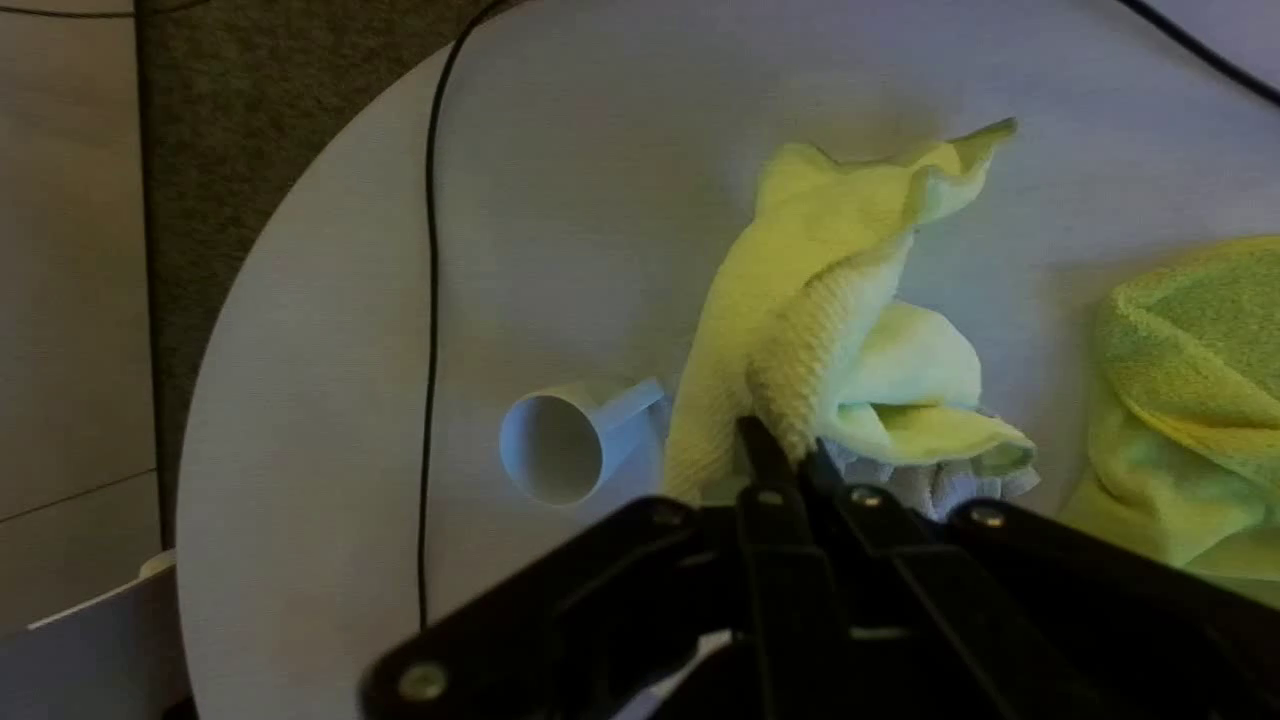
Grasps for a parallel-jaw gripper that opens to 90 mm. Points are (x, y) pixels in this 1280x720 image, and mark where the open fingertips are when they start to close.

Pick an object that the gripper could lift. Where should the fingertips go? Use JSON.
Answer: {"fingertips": [[550, 377], [614, 479]]}

